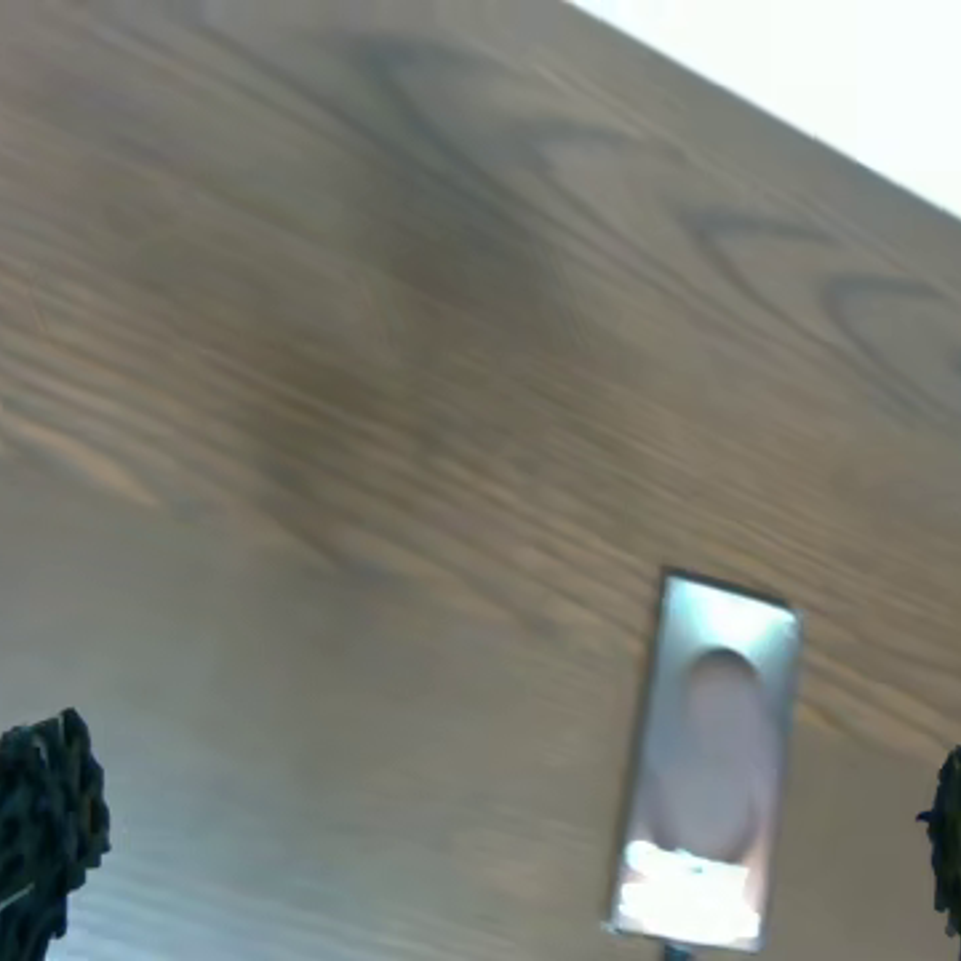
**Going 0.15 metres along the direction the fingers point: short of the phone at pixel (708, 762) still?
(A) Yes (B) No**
A

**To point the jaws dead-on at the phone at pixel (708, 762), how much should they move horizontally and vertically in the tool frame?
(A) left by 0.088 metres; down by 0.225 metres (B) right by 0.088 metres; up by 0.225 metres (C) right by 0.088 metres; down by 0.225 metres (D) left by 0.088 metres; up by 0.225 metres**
C

